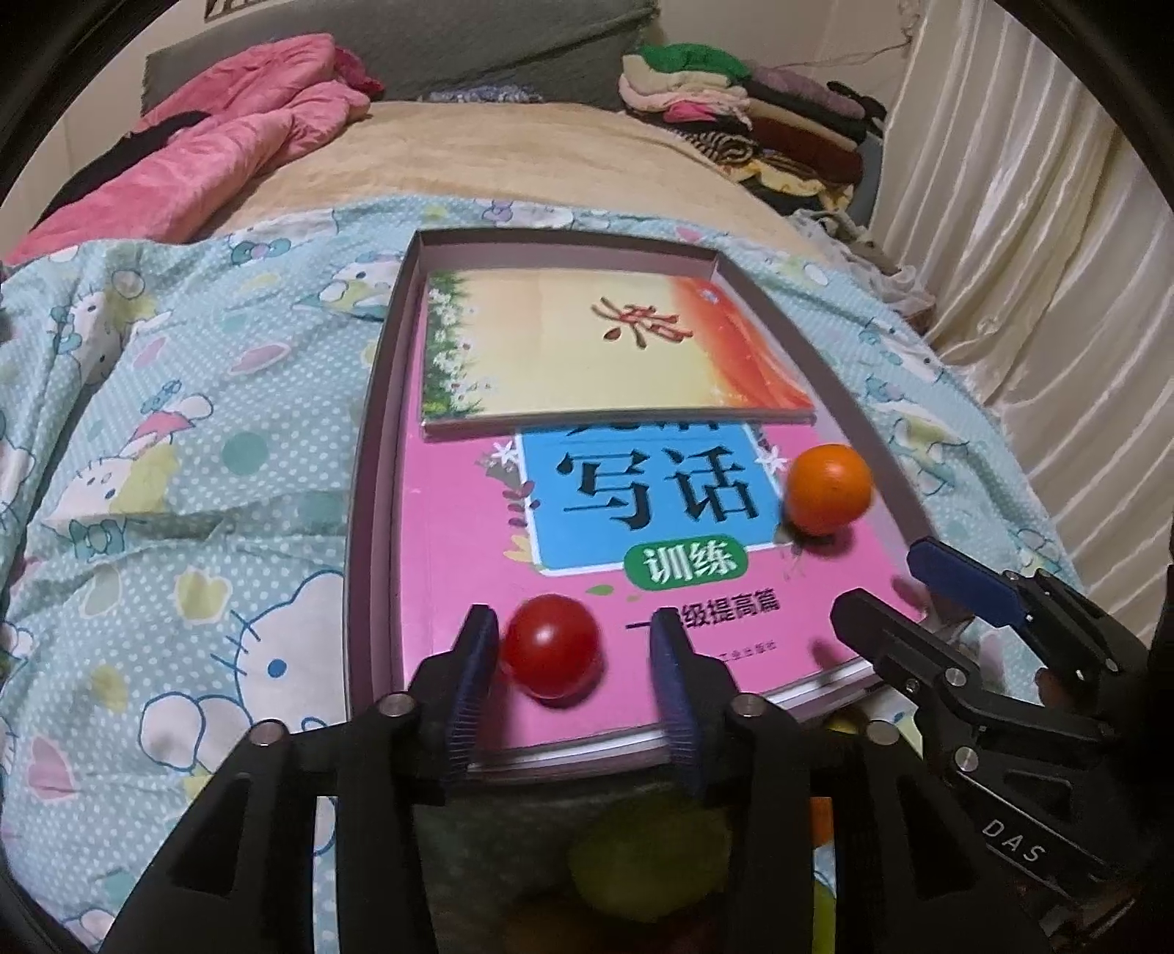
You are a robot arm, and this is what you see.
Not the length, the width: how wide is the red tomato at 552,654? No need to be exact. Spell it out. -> twenty-eight millimetres
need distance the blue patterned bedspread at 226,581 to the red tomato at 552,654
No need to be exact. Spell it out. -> one hundred twenty-seven millimetres
